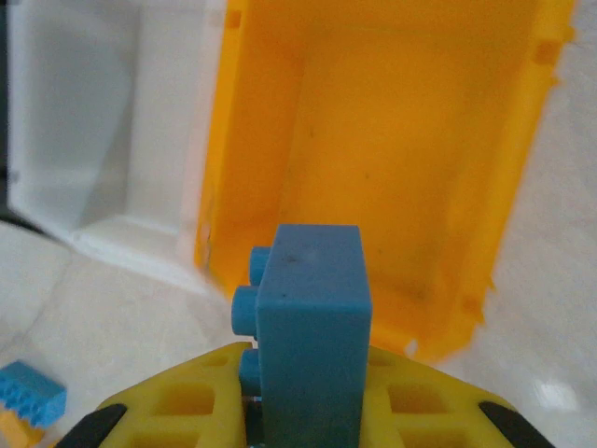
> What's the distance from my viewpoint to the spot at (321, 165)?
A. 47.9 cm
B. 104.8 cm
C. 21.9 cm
C
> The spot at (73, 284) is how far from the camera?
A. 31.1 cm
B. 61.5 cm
A
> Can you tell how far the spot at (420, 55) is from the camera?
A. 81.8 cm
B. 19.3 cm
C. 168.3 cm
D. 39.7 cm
B
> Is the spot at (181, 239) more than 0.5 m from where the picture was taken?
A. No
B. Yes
A
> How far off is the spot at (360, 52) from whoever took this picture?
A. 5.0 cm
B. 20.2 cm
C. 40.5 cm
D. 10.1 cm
B
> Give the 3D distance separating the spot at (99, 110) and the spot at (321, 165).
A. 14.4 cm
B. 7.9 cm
A
